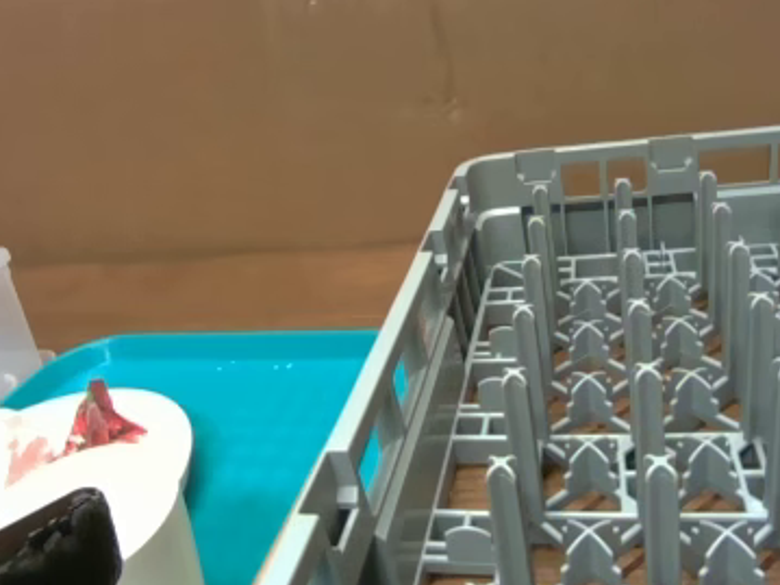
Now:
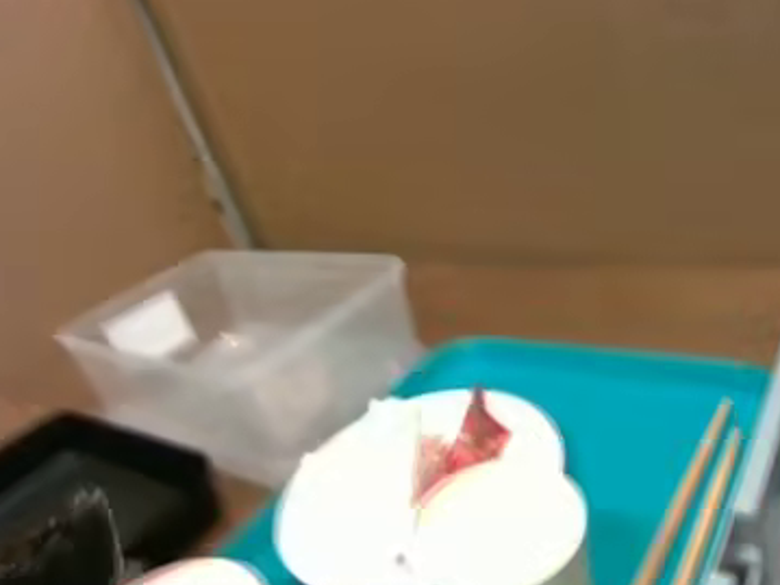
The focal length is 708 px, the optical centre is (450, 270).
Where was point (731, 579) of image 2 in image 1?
[320, 517]
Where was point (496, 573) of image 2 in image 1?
hidden
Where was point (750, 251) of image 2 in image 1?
[403, 230]
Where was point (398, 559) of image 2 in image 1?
out of view
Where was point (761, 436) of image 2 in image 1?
[363, 377]
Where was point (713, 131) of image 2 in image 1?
[359, 112]
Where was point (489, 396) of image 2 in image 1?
[114, 392]
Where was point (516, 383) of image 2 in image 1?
[154, 380]
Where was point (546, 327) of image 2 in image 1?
[198, 319]
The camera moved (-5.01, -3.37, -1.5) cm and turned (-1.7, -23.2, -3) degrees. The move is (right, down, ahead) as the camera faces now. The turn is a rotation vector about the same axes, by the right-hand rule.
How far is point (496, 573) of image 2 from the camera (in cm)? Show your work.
Same point in image 1: hidden, so can't triangulate
Depth by eye ≈ 28.4 cm
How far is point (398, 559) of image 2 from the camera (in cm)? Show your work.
Same point in image 1: out of view, so can't triangulate
Depth by eye ≈ 41.3 cm
